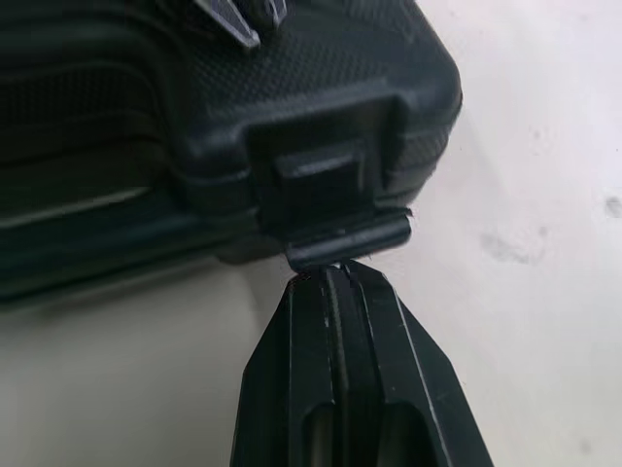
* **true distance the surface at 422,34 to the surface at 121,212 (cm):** 6.9
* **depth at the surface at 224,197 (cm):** 7.0
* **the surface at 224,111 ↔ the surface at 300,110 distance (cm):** 1.3
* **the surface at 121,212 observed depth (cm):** 7.4
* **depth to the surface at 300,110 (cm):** 6.6
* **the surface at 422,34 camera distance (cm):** 7.5
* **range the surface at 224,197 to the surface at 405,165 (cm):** 3.7
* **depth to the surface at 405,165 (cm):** 7.9
